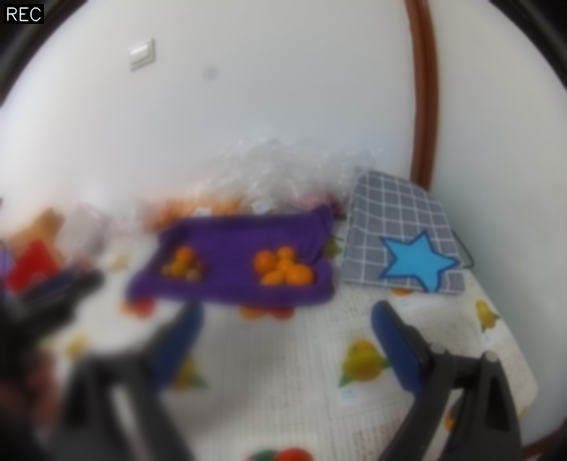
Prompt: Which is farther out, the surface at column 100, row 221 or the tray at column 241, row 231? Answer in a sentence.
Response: The surface at column 100, row 221 lies farther out.

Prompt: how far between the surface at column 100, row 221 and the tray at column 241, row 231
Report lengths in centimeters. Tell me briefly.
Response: About 65.9 cm.

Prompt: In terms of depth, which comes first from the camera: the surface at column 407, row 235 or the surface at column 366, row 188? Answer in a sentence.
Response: The closer one is the surface at column 407, row 235.

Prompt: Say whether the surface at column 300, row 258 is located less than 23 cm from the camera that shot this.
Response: no

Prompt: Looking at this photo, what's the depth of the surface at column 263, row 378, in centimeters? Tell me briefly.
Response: Depth: 23.1 cm.

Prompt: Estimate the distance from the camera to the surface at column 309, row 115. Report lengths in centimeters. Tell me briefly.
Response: Approximately 52.0 cm.

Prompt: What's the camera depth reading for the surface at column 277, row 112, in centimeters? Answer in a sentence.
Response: I'd estimate 51.0 cm.

